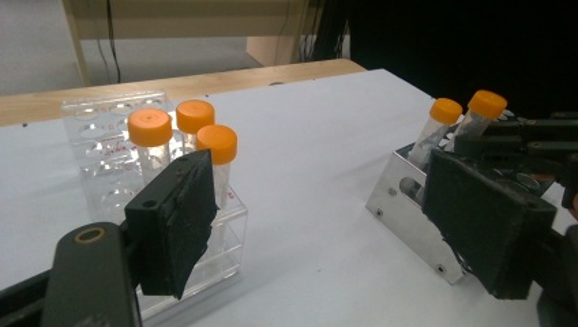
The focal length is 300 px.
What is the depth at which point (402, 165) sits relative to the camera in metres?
0.25

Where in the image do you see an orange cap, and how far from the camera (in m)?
[485, 104], 0.199 m

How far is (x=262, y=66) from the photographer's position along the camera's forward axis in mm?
2119

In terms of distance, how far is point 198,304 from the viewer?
0.661 feet

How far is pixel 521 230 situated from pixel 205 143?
125 mm

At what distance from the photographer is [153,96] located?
0.840 feet

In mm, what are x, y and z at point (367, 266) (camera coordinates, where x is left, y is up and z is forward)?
(-67, -87, 250)

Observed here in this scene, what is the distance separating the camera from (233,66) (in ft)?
6.80

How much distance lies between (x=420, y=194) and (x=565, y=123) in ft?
0.35

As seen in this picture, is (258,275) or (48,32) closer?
(258,275)

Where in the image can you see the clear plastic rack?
(102,136)

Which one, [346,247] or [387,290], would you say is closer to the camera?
[387,290]

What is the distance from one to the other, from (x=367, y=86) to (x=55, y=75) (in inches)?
71.64

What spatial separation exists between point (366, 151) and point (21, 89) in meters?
1.84

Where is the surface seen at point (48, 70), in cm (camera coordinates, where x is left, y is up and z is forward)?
(134.4, 52.3, 164.1)

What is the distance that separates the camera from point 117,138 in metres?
0.21

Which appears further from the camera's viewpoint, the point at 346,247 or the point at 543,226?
the point at 346,247

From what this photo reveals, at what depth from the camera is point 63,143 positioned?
0.29 m

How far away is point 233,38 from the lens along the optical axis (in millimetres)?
2476
